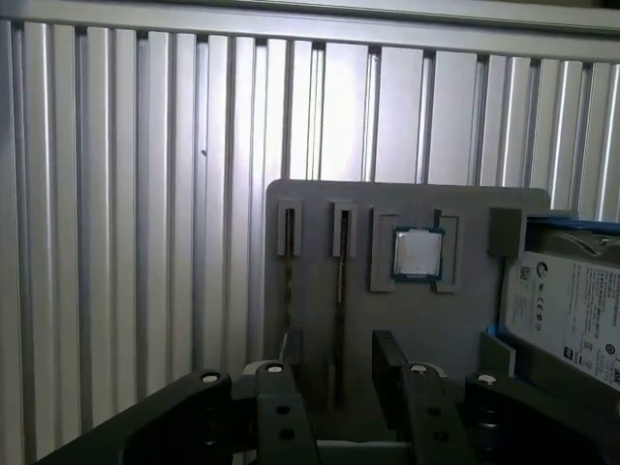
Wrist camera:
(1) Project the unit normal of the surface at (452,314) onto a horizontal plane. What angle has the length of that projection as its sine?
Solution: 1 degree
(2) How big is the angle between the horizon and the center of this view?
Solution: 84 degrees
